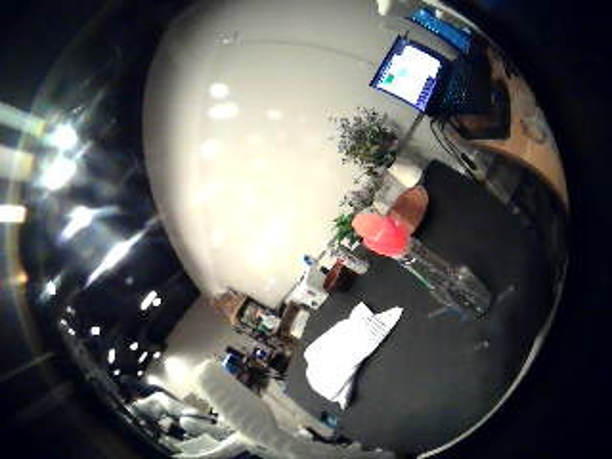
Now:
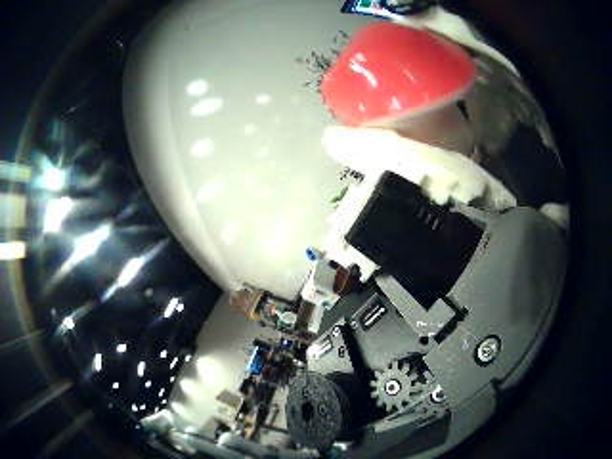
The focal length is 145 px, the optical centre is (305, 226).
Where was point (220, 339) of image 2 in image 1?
[190, 343]
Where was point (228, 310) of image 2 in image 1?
[205, 314]
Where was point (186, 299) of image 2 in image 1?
[164, 294]
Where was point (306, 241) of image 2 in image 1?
[300, 251]
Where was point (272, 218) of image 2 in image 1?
[274, 228]
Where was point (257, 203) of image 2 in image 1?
[264, 213]
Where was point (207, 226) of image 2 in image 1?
[206, 225]
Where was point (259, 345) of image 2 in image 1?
[231, 352]
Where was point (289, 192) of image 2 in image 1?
[295, 208]
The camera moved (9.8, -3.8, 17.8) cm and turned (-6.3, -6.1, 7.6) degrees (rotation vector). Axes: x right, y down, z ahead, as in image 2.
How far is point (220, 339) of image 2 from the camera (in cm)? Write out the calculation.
Same point in image 1: (190, 343)
Lens distortion: too large to triangulate
Estimated depth: about 422.8 cm
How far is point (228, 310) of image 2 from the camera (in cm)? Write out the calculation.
Same point in image 1: (205, 314)
Lens distortion: too large to triangulate
Estimated depth: about 511.5 cm
